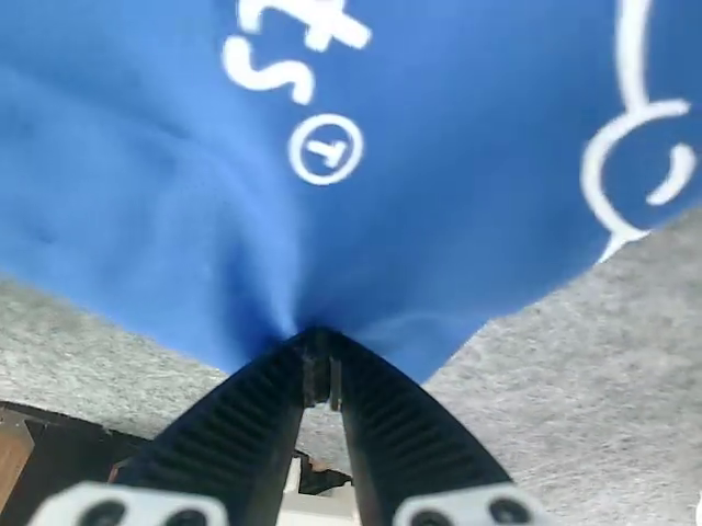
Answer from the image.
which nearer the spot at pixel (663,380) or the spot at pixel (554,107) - The spot at pixel (554,107).
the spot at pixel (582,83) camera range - 89 millimetres.
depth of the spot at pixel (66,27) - 91 millimetres.
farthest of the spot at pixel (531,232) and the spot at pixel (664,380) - The spot at pixel (664,380).
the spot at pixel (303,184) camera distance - 108 millimetres.
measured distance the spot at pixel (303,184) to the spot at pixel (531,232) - 52 millimetres.
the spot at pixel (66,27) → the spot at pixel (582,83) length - 95 millimetres.
